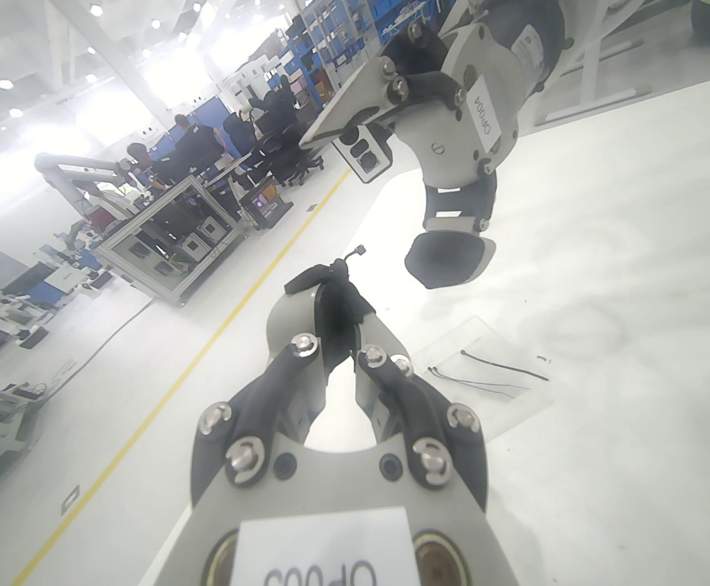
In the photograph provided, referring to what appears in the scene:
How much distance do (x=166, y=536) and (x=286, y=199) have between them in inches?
126.88

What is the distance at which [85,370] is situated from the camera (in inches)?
118.75

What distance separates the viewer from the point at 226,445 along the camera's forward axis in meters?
0.07

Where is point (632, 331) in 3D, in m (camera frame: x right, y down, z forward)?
(0.278, 0.038, 0.237)

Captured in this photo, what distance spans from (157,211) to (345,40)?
448.0 centimetres

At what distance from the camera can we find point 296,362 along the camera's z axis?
0.279 ft

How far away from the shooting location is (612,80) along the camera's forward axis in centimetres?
159.4

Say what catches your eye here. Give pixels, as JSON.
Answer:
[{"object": "zip tie", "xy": [356, 253]}]

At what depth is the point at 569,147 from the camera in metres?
0.44

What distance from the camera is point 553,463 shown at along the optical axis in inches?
8.15

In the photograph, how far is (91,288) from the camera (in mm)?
4965

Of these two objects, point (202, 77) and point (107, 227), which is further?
point (202, 77)

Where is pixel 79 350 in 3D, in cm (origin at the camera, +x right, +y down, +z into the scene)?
(-383.3, 86.4, 361.4)

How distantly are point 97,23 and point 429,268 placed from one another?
6703 millimetres

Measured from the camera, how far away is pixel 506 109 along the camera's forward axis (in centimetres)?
14.6

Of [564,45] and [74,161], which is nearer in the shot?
[564,45]

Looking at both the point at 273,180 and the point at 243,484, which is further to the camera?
the point at 273,180

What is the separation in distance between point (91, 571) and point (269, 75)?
18.272ft
